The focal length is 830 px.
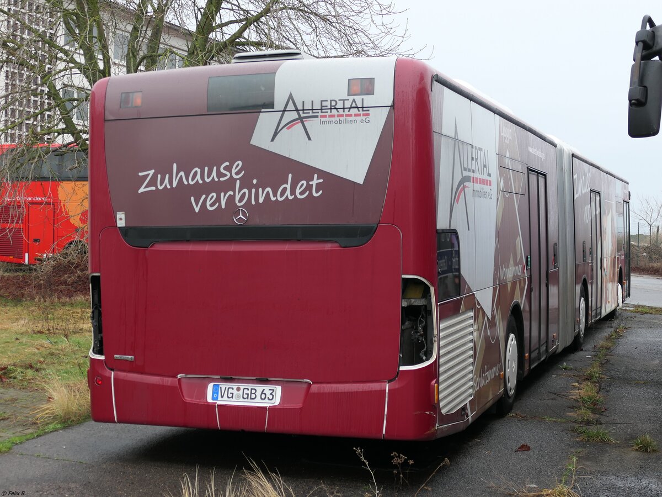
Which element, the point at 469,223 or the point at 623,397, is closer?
the point at 469,223

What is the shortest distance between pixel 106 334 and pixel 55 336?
299 inches

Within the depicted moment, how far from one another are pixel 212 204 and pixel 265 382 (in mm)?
1318

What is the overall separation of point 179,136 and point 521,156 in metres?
4.14

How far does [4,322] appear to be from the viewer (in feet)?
50.7

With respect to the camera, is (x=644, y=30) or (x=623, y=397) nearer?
(x=644, y=30)

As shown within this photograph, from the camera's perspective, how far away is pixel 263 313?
230 inches

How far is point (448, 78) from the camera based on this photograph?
6.21 meters

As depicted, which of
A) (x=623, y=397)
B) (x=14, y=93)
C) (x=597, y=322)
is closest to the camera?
(x=623, y=397)

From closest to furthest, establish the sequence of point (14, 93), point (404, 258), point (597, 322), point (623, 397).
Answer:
1. point (404, 258)
2. point (623, 397)
3. point (14, 93)
4. point (597, 322)

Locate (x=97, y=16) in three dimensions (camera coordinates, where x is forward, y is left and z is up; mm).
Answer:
(14438, 4046, 4027)

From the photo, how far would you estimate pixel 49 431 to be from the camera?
7438 millimetres

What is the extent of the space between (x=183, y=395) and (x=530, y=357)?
4.66 m

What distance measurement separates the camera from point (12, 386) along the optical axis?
31.2 ft

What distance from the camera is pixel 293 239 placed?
5.78 metres

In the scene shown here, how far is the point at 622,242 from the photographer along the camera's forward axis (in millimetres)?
18984

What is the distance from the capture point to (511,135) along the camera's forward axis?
827 centimetres

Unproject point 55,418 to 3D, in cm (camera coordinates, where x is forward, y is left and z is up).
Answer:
(784, 259, -160)

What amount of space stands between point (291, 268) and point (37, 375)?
5561 millimetres

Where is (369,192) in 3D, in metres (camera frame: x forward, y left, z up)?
(5.62, -0.26, 0.38)

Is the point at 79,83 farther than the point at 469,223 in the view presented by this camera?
Yes

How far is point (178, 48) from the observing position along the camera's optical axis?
15664 mm

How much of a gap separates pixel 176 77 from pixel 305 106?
3.47 feet
